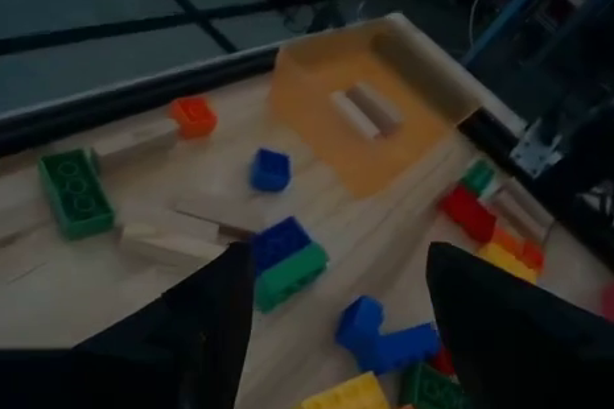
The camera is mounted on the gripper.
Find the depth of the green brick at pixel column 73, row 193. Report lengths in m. 0.301
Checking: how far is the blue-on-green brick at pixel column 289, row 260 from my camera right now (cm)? 33.4
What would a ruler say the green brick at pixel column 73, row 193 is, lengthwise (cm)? 6.7
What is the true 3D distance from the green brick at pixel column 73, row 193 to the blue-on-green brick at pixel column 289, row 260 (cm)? 16.4
